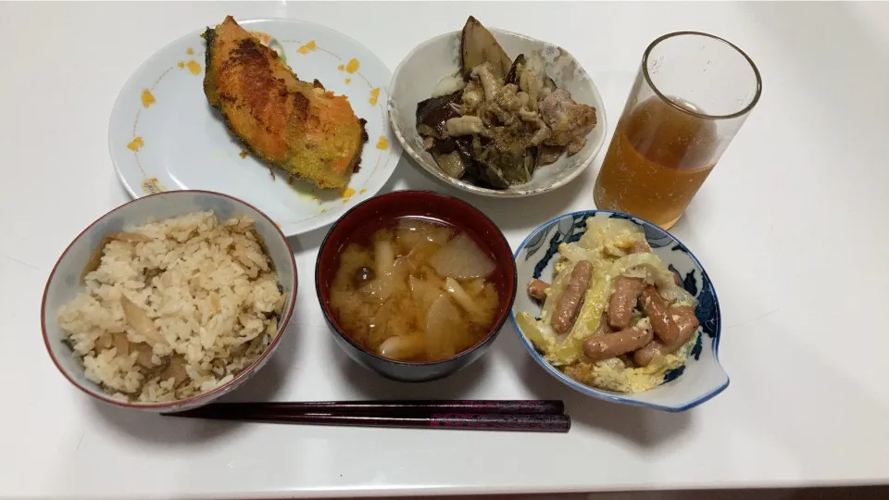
The depth of the point at 235,332 is 13.1 inches.
Relative to the camera, the drinking glass @ 675,124 sits at a depth of 14.7 inches.
The brown wooden chopstick @ 401,415 and the blue and white patterned dish @ 681,264 are 6.6 inches apart.
The direct distance between the rice bowl @ 169,300 and the white plate @ 214,153 works out to 5.2 inches.
The photo places the blue and white patterned dish at a depth of 14.7 inches.
The camera sees the rice bowl @ 169,300 at a depth of 13.2 inches.
The direct distance between the beige ceramic bowl @ 137,217 and the drinking glass @ 675,124 works out to 11.3 inches.
The z-distance from the camera to the white plate is 17.2 inches.
